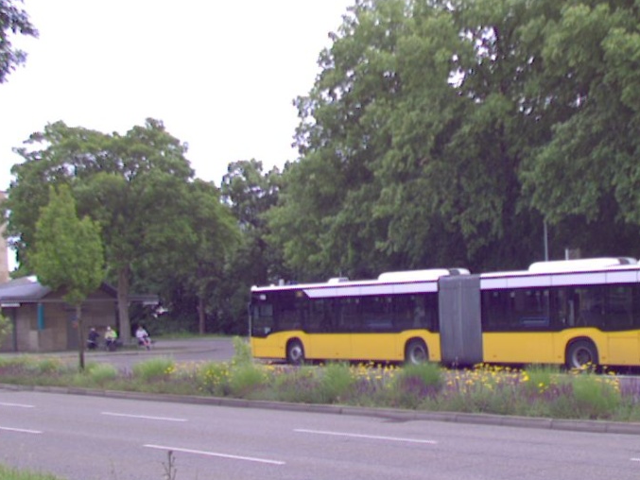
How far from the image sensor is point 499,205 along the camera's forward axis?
106ft

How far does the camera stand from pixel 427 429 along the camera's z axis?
15623 millimetres

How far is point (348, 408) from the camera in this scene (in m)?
18.6

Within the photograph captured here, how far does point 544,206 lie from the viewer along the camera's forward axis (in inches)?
1122

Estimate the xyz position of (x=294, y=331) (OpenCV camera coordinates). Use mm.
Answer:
(-931, 3237, 34121)

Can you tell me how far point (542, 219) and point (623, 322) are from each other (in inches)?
278

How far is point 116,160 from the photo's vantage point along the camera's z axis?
172ft

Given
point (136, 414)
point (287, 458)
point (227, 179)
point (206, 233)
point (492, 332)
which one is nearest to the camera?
point (287, 458)

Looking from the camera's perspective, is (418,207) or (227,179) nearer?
(418,207)

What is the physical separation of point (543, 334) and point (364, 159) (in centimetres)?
1470

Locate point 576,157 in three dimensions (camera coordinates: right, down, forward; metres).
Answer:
(7.98, -2.49, 29.48)

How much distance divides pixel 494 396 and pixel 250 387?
6.65 metres

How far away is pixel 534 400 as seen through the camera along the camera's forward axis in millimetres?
16640

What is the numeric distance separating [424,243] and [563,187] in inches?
283

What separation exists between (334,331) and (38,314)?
86.2ft

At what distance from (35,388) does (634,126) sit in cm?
1915

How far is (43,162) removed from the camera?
53.1 metres

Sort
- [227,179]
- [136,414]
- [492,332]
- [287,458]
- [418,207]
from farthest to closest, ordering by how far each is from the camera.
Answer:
1. [227,179]
2. [418,207]
3. [492,332]
4. [136,414]
5. [287,458]

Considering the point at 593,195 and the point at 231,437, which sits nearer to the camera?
the point at 231,437

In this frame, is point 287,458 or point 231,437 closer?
point 287,458

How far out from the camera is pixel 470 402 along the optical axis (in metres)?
17.0

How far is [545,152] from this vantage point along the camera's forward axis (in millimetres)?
28885

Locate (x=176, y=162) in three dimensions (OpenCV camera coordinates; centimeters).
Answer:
(-764, -399, 5105)
